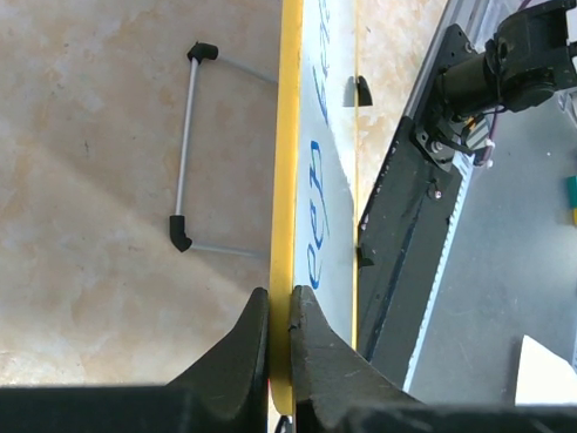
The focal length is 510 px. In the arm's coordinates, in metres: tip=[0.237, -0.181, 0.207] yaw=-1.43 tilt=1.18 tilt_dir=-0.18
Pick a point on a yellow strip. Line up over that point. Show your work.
Yellow strip: at (290, 66)
Going straight down, the gripper lands at: (81, 317)
Gap right in the image ~ -0.003 m
Gap up in the image ~ 0.070 m
Image right, in the arm's axes = (cos(yaw), sin(yaw)) = (cos(-1.43), sin(-1.43)) = (0.140, -0.990)
Image up, in the arm's axes = (-sin(yaw), cos(yaw)) = (0.990, 0.140)
Move = gap right * image right + gap up * image up = -0.003 * (0.140, -0.990) + 0.070 * (0.990, 0.140) = (0.069, 0.013) m
Goal = tip + move = (0.237, -0.181) + (0.069, 0.013) = (0.306, -0.168) m
Distance to move = sqrt(0.069**2 + 0.013**2) = 0.070 m
Lined up already (within 0.02 m)? 0.070 >= 0.02, so no
